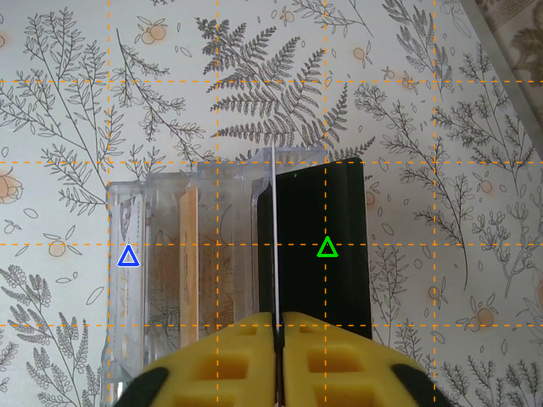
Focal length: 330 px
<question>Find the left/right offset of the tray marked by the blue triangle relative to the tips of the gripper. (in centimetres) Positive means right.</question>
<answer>-7.4</answer>
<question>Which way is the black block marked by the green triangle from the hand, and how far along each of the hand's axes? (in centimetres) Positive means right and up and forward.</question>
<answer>(1.7, 1.1, 2.5)</answer>
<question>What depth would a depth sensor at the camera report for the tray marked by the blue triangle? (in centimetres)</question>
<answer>16.6</answer>
